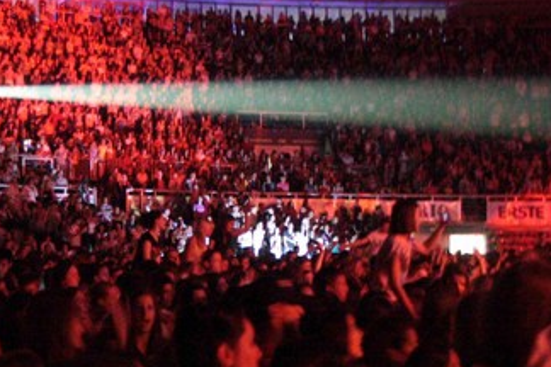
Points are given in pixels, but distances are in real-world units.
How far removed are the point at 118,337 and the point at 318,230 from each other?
2009cm

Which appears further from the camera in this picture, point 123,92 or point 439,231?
point 123,92

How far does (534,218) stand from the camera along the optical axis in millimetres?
26131

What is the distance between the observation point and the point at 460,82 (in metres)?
33.1

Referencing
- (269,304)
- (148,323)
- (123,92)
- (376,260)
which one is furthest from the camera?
(123,92)

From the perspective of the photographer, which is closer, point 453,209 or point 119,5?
point 453,209

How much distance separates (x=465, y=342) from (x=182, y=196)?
21839 millimetres

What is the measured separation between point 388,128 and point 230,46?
17.2 ft

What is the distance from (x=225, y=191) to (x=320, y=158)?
4556 millimetres

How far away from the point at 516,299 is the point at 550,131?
28.6m

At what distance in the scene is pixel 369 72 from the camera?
33481 mm

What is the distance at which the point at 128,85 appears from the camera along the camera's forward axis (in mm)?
31828

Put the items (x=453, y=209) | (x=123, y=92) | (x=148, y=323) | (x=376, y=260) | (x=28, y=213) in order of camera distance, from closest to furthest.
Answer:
(x=148, y=323) → (x=376, y=260) → (x=28, y=213) → (x=453, y=209) → (x=123, y=92)

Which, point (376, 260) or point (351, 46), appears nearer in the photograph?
point (376, 260)

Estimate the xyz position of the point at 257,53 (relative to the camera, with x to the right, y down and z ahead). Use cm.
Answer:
(-51, -369, 3376)

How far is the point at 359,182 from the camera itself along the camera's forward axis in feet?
96.2

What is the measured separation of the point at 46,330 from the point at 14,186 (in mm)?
19560

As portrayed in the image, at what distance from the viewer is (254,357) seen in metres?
4.00

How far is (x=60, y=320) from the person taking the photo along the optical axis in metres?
4.78

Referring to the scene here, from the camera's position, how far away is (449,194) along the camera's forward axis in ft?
90.2

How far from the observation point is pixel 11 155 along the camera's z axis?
85.1ft

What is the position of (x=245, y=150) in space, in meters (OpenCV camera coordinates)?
(-0.77, -0.85, 30.60)

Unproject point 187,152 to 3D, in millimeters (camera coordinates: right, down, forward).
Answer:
(-2161, -775, 29228)
